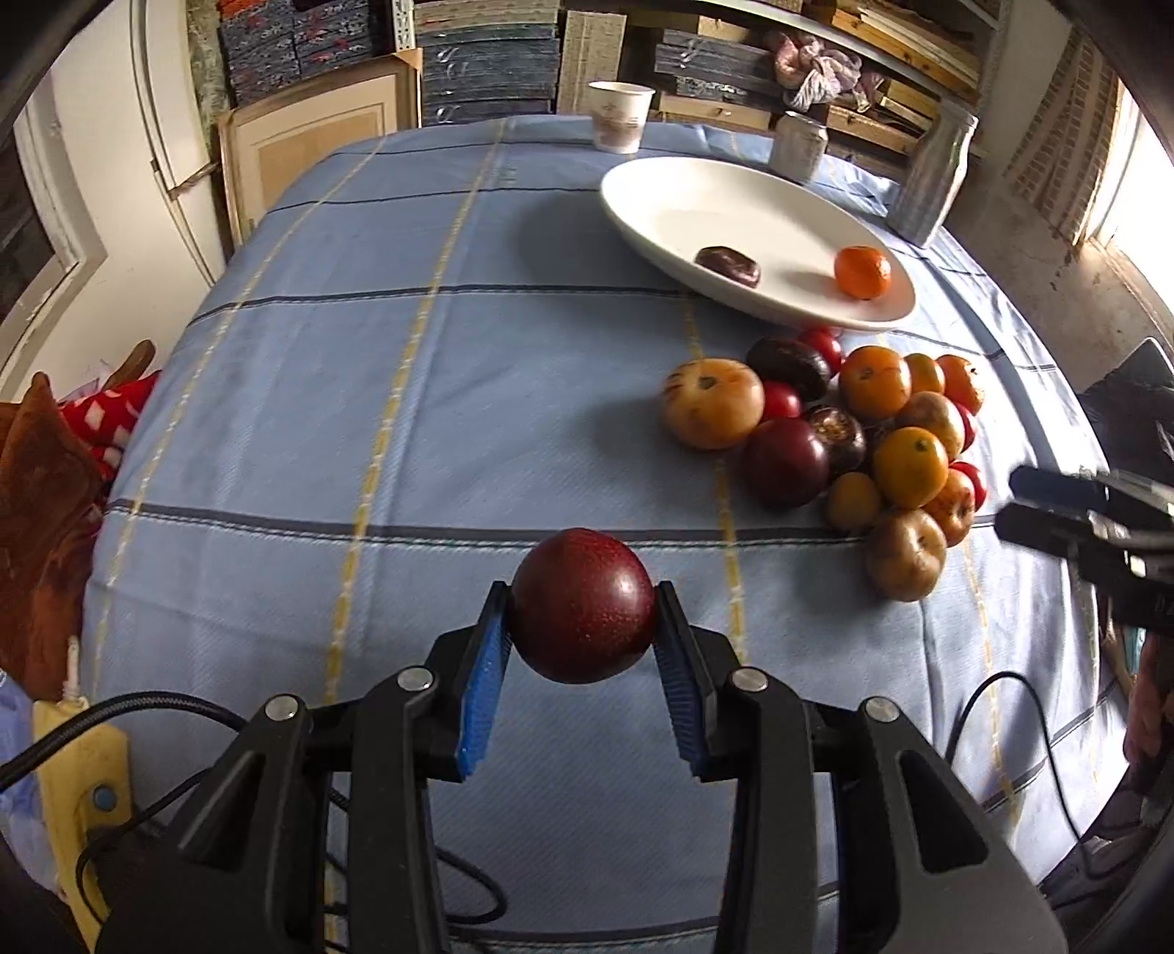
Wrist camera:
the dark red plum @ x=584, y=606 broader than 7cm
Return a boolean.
False
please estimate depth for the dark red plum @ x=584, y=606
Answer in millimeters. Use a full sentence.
In this image, the depth of the dark red plum @ x=584, y=606 is roughly 102mm.
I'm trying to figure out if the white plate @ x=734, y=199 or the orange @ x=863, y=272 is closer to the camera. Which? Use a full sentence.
Looking at the white plate @ x=734, y=199 and the orange @ x=863, y=272, what sits nearer the lens is the orange.
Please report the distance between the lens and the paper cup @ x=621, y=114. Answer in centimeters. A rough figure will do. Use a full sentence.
Seen from the camera, the paper cup @ x=621, y=114 lies at a depth of 37cm.
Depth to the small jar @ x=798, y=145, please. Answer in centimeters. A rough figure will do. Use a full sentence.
Relative to the camera, the small jar @ x=798, y=145 sits at a depth of 38cm.
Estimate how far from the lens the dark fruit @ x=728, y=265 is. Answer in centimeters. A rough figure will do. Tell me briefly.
The dark fruit @ x=728, y=265 sits 24cm from the camera.
